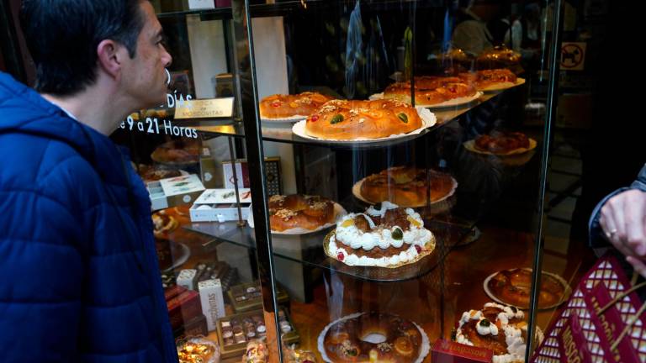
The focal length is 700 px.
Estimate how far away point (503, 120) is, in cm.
223.9
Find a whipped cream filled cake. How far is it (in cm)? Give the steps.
Location: (381, 238)
Edges: (329, 241), (432, 234)
Apparent span = sqrt((432 - 329)**2 + (241 - 234)**2) = 103 px
True span ~ 25.3 cm
Depth = focal length * true span / apparent span = 700 * 25.3 / 103 = 171.9 cm
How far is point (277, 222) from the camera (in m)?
1.847
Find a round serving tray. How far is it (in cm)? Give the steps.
Location: (385, 272)
Edges: (330, 263), (436, 265)
Apparent span = sqrt((436 - 330)**2 + (265 - 263)**2) = 106 px
True span ~ 25.4 cm
Depth = focal length * true span / apparent span = 700 * 25.4 / 106 = 167.7 cm
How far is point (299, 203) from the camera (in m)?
1.927
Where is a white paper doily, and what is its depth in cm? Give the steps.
Location: (421, 112)
Edges: (295, 134), (436, 120)
Apparent span = sqrt((436 - 295)**2 + (134 - 120)**2) = 142 px
True span ~ 34.5 cm
Depth = focal length * true span / apparent span = 700 * 34.5 / 142 = 170.1 cm
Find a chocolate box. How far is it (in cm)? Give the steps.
Location: (243, 329)
Edges: (218, 337), (293, 323)
Apparent span = sqrt((293 - 218)**2 + (337 - 323)**2) = 76 px
True span ~ 23.5 cm
Depth = focal length * true span / apparent span = 700 * 23.5 / 76 = 216.4 cm
